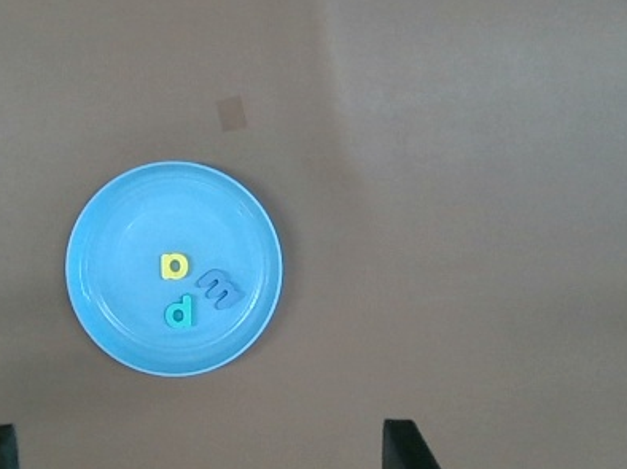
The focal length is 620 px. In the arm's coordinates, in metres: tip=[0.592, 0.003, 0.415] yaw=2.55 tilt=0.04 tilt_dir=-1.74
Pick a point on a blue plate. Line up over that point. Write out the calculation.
Blue plate: pixel (175, 258)
Going straight down, the gripper lands at: (239, 244)
Offset right in the image ≈ -0.061 m
Offset up in the image ≈ -0.012 m
Image right, in the arm's axes = (cos(yaw), sin(yaw)) = (cos(2.55), sin(2.55)) = (-0.830, 0.558)
Image up, in the arm's axes = (-sin(yaw), cos(yaw)) = (-0.558, -0.830)
Move = offset right * image right + offset up * image up = -0.061 * (-0.830, 0.558) + (-0.012) * (-0.558, -0.830) = (0.057, -0.024) m
Target = tip + move = (0.592, 0.003) + (0.057, -0.024) = (0.649, -0.021) m
Distance to move = sqrt(0.057^2 + (-0.024)^2) = 0.062 m
Lined up to begin with (within 0.02 m)? 0.062 >= 0.02, so no
